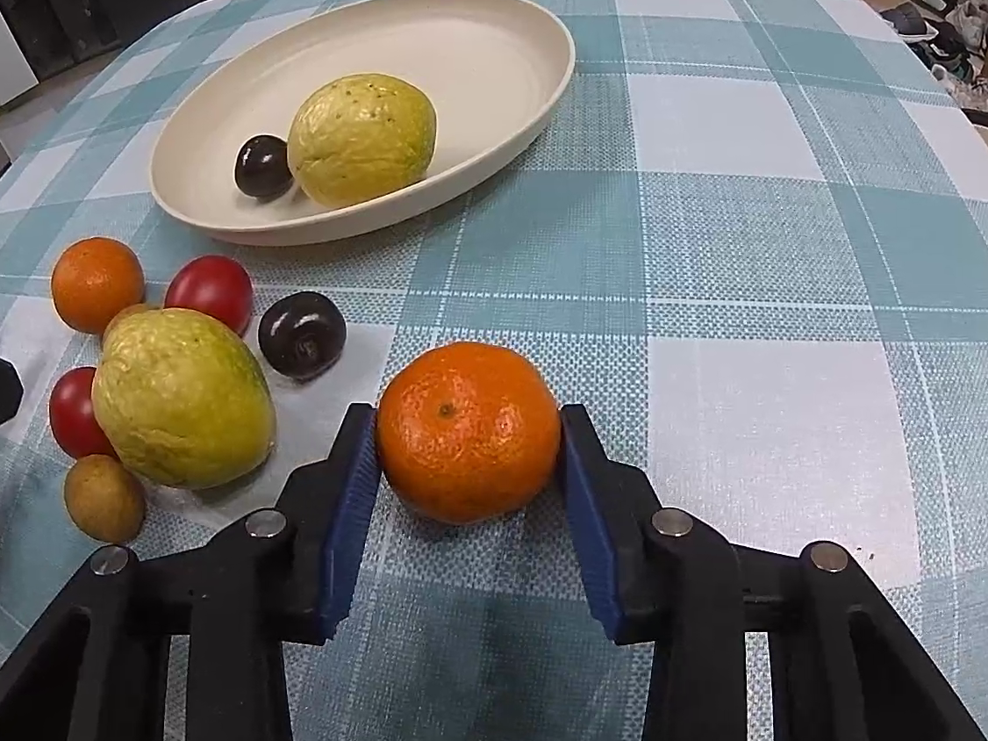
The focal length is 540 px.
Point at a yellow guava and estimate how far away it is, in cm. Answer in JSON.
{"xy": [364, 140], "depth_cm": 16.0}
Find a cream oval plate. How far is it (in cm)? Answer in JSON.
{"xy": [494, 53], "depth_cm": 24.9}
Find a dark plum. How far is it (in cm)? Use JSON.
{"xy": [263, 164], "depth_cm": 19.7}
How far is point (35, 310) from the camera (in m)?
0.206
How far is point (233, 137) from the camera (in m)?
0.252
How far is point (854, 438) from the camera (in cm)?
11.2
